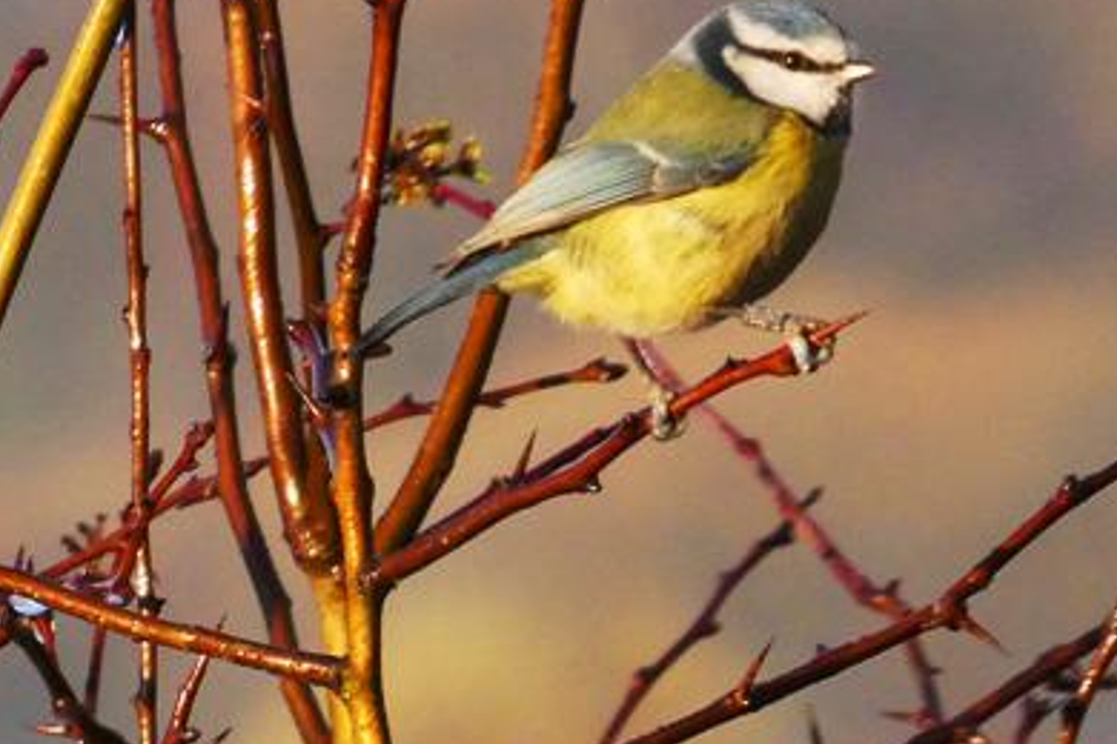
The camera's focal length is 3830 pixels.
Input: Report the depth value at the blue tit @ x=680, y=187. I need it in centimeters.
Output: 68.9 centimeters
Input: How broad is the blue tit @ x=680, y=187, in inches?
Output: 2.0 inches
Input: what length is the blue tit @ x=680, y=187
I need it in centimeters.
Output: 10.5 centimeters
